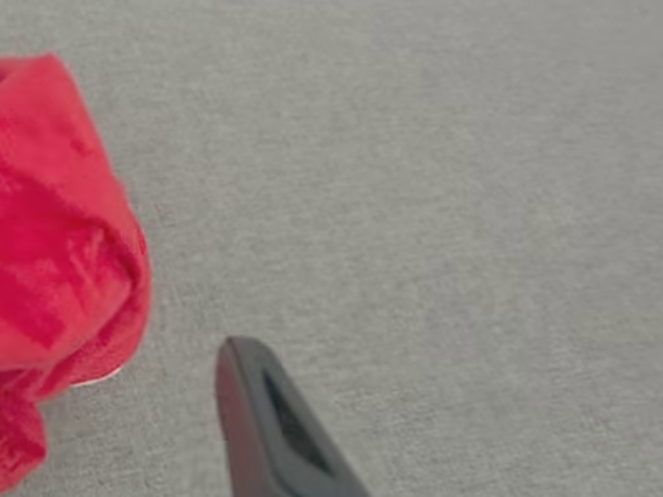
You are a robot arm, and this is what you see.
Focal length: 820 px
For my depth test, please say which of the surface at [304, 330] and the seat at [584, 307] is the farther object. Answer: seat at [584, 307]
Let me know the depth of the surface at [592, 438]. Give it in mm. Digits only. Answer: 306
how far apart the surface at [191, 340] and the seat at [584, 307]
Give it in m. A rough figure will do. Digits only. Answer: 0.15
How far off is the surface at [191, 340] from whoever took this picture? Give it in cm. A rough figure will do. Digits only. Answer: 27
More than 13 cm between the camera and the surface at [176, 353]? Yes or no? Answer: yes
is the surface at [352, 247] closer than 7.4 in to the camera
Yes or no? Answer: no
